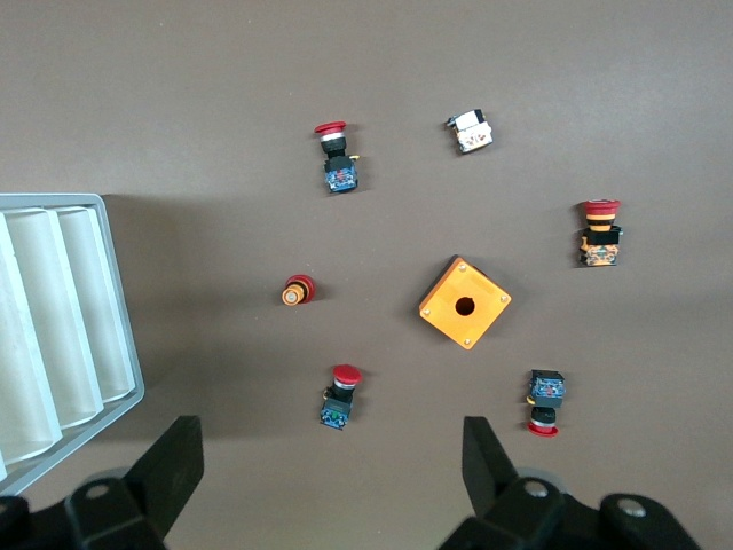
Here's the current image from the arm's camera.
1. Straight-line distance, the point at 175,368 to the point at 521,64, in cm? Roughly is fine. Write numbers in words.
fifty-eight centimetres
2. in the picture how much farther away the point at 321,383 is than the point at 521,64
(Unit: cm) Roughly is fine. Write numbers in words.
ten centimetres
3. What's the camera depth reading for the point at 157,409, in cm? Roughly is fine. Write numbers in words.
sixty-three centimetres
